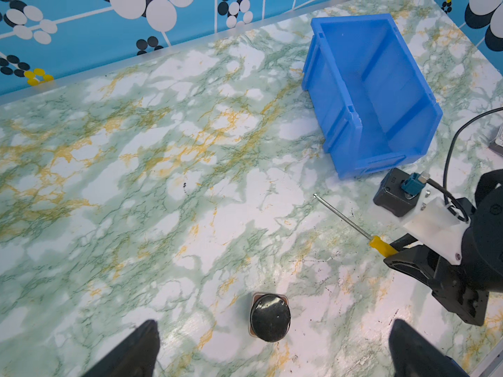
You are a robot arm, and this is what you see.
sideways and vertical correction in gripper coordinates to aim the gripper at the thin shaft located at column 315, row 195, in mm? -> 87 mm right; 94 mm down
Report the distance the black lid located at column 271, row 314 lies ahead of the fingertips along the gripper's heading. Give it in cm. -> 11.0 cm
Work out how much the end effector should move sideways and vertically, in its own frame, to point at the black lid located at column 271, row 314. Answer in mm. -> 5 mm right; 126 mm down
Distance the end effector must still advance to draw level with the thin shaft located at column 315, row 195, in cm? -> 31.3 cm
